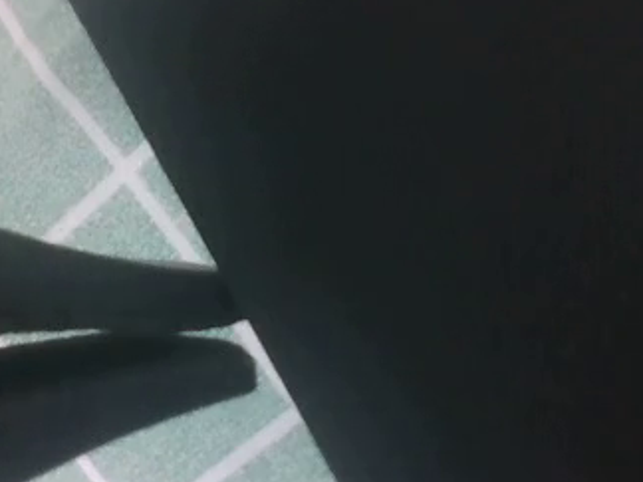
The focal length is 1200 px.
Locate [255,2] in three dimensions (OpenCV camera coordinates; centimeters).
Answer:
(-0.8, -2.7, 13.7)

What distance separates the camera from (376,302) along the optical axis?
140 millimetres

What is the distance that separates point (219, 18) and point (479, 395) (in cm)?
5.3

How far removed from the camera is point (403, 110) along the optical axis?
13.3 centimetres

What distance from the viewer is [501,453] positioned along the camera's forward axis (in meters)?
0.14

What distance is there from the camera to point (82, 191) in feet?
0.65

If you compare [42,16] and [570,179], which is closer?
[570,179]

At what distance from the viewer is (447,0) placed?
0.13 meters

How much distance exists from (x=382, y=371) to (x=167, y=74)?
44 mm

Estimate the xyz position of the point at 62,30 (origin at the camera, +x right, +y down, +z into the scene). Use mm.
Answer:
(-41, -34, 194)

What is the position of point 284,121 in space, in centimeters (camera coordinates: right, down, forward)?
(-0.4, -1.4, 14.0)

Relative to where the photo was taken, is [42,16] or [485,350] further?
[42,16]

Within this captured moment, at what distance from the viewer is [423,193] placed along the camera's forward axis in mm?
134

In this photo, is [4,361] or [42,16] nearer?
[4,361]

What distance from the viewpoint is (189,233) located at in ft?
0.63

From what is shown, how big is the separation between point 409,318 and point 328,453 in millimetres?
22

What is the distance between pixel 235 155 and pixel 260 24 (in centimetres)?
1.6

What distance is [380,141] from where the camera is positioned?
5.32 inches

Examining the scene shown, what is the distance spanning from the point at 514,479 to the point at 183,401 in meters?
0.04

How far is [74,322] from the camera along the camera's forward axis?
0.13m
